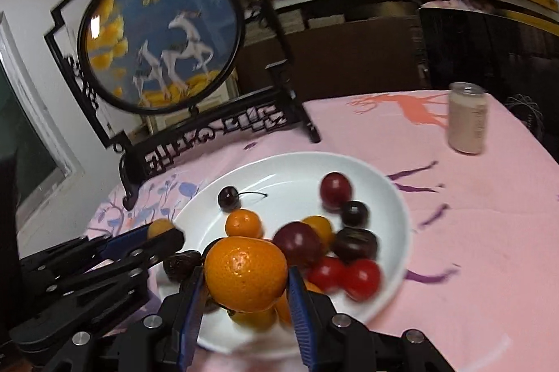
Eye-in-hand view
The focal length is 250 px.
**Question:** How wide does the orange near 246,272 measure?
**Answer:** 1.5 in

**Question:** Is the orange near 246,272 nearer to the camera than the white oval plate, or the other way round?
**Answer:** the orange

